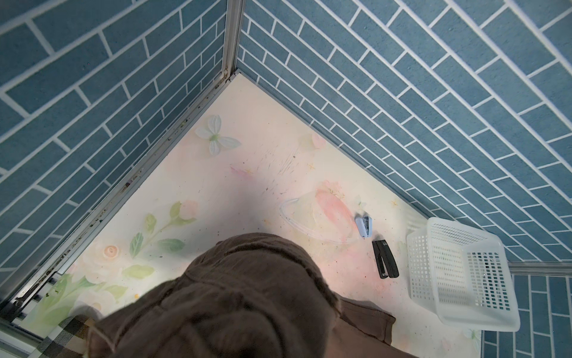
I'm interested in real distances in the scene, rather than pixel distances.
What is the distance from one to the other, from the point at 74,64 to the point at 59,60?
0.02 metres

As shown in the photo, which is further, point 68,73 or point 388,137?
point 388,137

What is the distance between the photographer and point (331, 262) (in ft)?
1.83

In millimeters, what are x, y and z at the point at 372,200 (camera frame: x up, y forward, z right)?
(-18, 670, 316)

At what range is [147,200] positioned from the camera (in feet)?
1.47

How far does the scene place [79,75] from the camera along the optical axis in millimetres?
267

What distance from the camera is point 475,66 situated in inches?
15.12

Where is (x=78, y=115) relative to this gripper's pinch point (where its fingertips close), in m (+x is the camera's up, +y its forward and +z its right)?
(0.161, 0.200, -0.293)

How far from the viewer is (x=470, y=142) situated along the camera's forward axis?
0.49 m

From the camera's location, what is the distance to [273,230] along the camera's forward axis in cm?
52.7

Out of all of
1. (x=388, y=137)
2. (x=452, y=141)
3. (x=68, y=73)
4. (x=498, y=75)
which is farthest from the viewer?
(x=388, y=137)

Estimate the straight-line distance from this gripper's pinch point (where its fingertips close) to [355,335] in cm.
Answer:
52.6

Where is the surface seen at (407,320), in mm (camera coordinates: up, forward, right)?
(-348, 596, 389)

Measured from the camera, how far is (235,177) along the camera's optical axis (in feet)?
1.74

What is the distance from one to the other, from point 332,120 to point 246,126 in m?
0.27

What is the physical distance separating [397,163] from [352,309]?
17.18 inches

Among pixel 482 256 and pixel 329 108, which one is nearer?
pixel 329 108

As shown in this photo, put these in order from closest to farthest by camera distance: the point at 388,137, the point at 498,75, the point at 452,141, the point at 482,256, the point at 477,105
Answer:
1. the point at 498,75
2. the point at 477,105
3. the point at 452,141
4. the point at 388,137
5. the point at 482,256

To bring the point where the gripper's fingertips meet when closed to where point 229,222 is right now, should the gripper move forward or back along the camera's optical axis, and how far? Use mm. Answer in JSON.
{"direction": "forward", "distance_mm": 400}

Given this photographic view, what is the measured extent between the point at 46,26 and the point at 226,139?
0.35 metres

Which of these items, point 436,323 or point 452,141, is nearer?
point 452,141

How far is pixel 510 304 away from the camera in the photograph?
23.96 inches

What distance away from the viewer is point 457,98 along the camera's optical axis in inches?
17.13

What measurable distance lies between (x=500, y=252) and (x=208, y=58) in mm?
1061

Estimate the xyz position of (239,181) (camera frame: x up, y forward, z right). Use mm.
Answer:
(33, 530, -102)

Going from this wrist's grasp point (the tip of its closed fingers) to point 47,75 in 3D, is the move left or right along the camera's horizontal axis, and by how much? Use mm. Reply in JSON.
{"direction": "left", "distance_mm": 268}

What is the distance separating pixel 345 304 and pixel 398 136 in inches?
18.07
